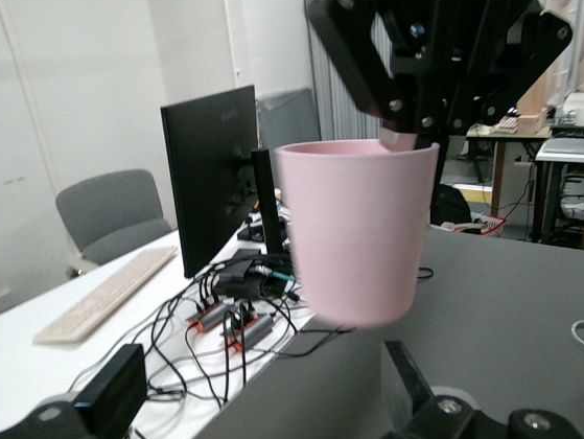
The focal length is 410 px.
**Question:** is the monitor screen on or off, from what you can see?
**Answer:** The screen looks dark, so it appears to be off.

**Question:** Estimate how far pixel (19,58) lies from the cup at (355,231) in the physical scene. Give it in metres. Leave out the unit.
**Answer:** 2.271

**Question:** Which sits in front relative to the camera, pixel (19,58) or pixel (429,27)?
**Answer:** pixel (429,27)

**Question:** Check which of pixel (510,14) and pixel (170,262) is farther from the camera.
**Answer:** pixel (170,262)

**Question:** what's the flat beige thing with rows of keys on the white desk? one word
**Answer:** Keyboard

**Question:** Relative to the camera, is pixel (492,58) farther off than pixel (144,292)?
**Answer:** No.

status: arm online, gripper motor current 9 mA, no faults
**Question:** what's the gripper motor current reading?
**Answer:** The gripper motor current is 9 mA.

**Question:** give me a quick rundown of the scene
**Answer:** A black robot gripper is holding a pink cup above a grey surface in an office or lab. Next to it is a white desk with a monitor, a keyboard and a tangle of black cables. A grey chair sits behind the desk, and there are more tables in the background.

